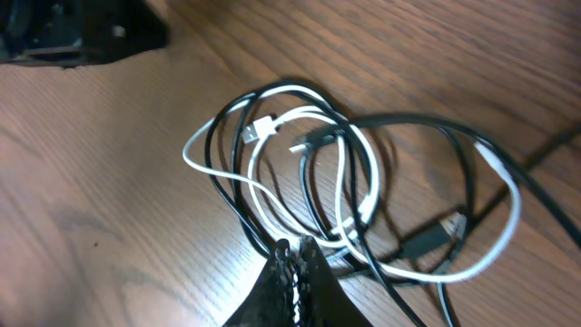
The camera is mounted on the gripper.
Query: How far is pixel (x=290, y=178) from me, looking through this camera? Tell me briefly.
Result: Seen from the camera, pixel (x=290, y=178) lies at a depth of 21.8 cm.
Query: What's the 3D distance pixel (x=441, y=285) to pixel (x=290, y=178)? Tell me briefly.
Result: From pixel (x=441, y=285) to pixel (x=290, y=178) it is 11.9 cm.
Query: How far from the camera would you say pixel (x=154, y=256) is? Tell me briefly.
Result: The camera is separated from pixel (x=154, y=256) by 25.8 cm.
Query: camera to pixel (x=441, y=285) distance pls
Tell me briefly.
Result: From the lens, pixel (x=441, y=285) is about 18.2 cm away.
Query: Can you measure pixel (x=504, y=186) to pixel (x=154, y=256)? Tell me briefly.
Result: The distance from pixel (x=504, y=186) to pixel (x=154, y=256) is 26.9 cm.
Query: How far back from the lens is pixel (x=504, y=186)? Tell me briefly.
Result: Looking through the camera, pixel (x=504, y=186) is about 17.3 cm away.
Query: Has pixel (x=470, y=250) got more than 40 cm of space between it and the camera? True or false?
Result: False.
